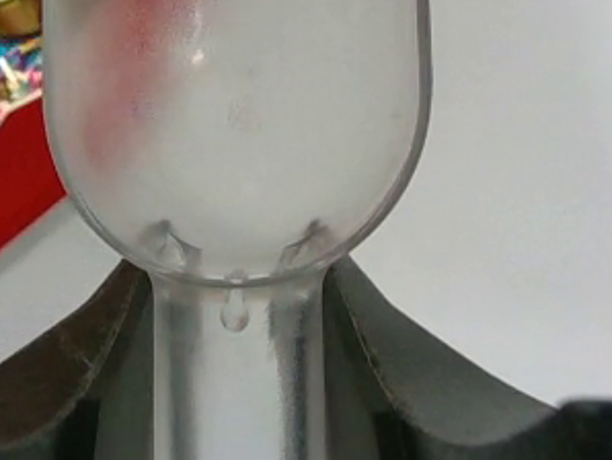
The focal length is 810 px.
point-to-point distance the spot at <68, 105>–the spot at <91, 124> (centimeters)	0.5
less depth (the spot at <366, 313> vs the spot at <516, 284>)	spot at <366, 313>
the spot at <68, 105> depth (centimeters)	11.9
measured distance the spot at <539, 253> to the spot at <516, 284> (centimeters)	3.7
more remote of the spot at <91, 124> and the spot at <539, 253>	spot at <539, 253>
camera-nearest of the spot at <498, 200> and the spot at <233, 444>	spot at <233, 444>
straight-line distance the spot at <498, 200> to the spot at <233, 444> (centimeters)	47.3
